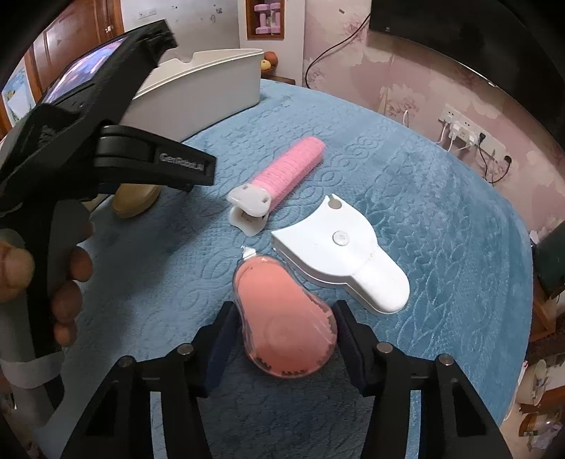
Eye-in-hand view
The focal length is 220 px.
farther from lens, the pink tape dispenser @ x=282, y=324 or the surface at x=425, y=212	The surface at x=425, y=212.
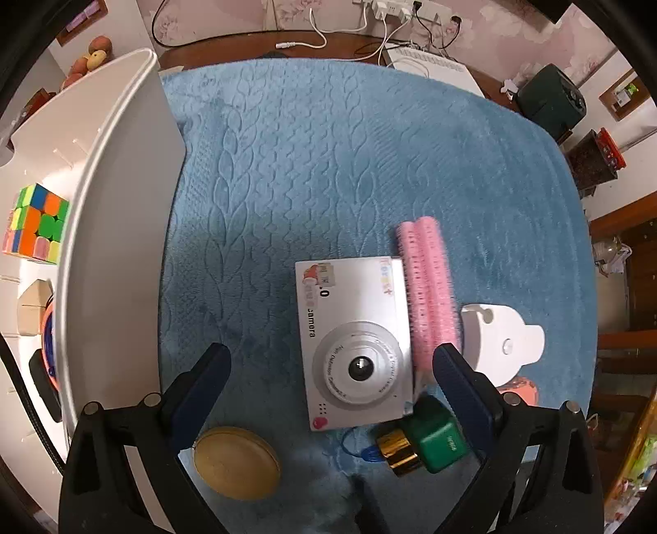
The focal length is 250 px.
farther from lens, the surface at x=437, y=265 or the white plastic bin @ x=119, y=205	The surface at x=437, y=265.
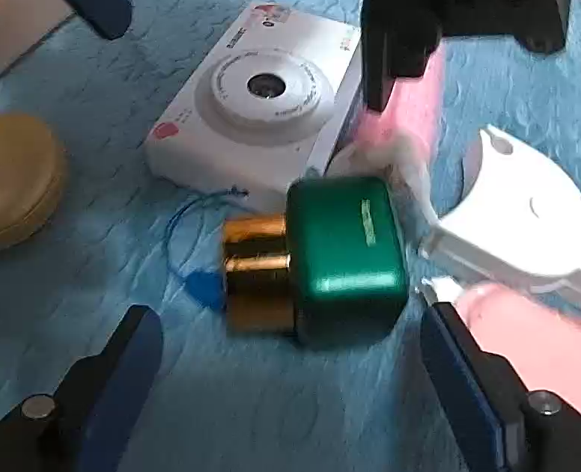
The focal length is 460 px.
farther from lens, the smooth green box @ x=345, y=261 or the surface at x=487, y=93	The surface at x=487, y=93.
